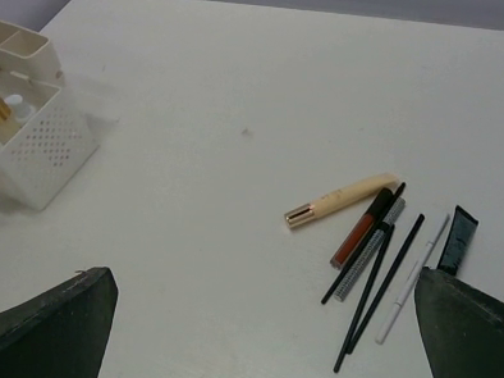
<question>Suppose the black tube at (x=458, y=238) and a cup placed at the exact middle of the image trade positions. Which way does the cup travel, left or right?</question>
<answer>Right</answer>
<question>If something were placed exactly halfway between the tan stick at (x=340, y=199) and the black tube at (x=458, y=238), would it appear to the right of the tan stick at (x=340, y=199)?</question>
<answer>Yes</answer>
